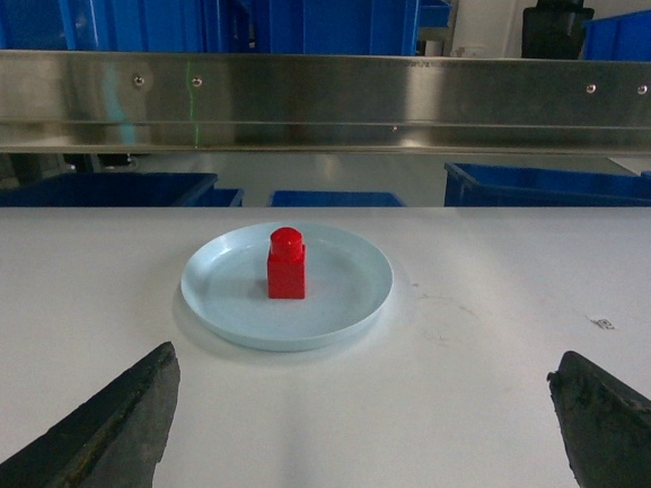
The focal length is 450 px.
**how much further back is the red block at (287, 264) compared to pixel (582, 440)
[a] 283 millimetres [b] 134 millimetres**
a

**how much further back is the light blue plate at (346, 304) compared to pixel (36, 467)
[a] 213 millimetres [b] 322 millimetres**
b

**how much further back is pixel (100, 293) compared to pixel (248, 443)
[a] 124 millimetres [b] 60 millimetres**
a

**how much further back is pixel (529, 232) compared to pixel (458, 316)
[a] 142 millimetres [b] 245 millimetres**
a

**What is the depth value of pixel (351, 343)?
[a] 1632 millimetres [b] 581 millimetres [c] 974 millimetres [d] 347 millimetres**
d

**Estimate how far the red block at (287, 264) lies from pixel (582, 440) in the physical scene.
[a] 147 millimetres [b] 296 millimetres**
b

